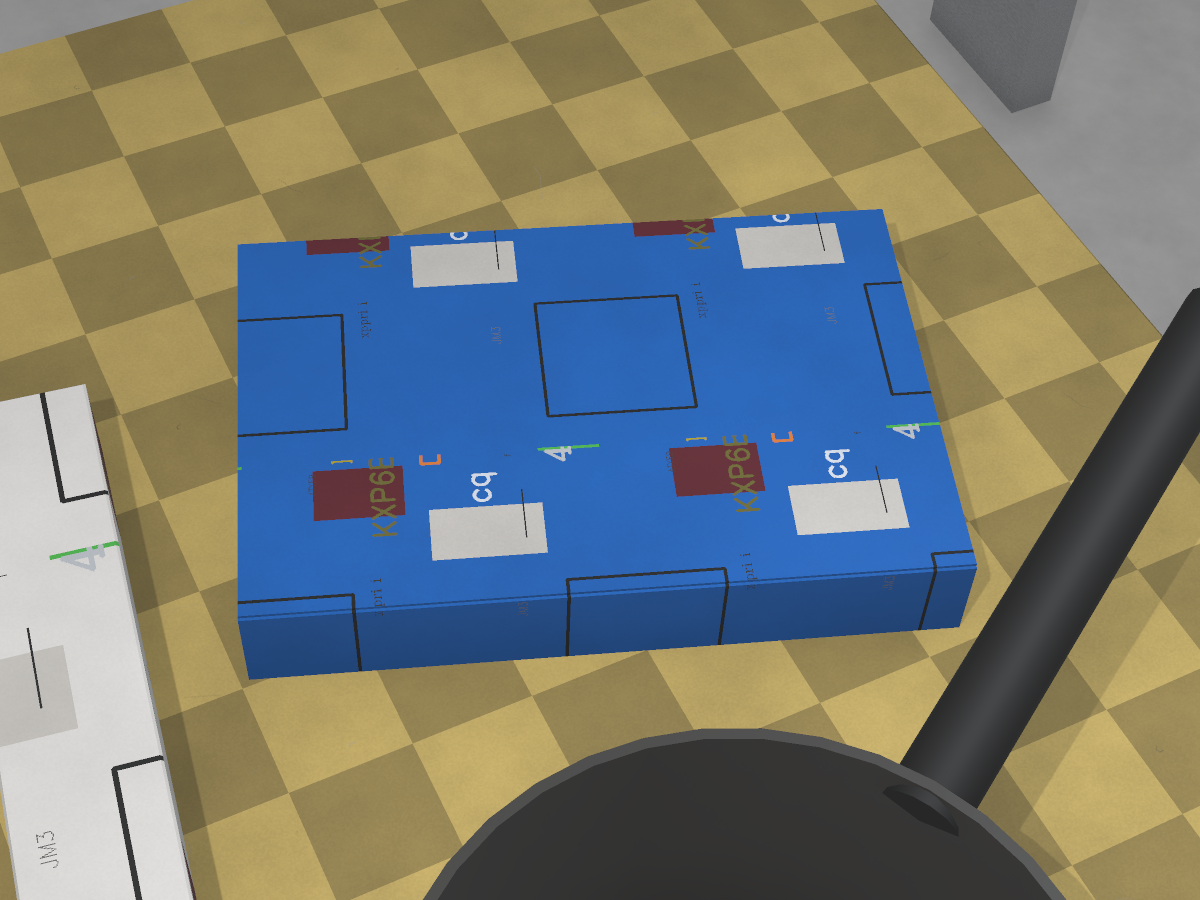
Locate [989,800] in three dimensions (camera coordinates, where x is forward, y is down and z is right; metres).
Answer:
(0.610, 0.103, 0.115)

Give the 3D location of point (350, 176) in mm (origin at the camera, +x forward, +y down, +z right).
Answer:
(762, -101, -92)

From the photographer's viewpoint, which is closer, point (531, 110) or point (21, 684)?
point (21, 684)

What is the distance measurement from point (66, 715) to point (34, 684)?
0.047 ft

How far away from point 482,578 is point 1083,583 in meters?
0.18

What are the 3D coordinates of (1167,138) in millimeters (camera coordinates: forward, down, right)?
(1911, -288, 524)

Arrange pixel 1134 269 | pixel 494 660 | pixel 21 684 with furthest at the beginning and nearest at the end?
pixel 1134 269, pixel 494 660, pixel 21 684

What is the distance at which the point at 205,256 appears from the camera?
2.411 feet

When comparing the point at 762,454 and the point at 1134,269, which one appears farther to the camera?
the point at 1134,269

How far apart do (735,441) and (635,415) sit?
0.107 ft

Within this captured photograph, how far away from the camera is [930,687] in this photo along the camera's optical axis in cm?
63.3

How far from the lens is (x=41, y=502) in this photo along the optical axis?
62.1 cm

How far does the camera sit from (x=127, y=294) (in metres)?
0.72

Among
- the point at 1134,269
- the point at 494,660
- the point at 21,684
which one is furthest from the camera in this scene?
the point at 1134,269

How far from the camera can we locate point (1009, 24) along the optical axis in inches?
73.75

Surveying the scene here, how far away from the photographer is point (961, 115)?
0.79 meters

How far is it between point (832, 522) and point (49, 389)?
267mm

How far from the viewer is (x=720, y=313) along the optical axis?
0.68m

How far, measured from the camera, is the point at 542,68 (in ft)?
2.63

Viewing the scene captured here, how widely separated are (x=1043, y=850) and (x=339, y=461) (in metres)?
0.24

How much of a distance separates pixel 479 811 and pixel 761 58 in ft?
1.13

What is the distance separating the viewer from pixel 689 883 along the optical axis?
22.35 inches
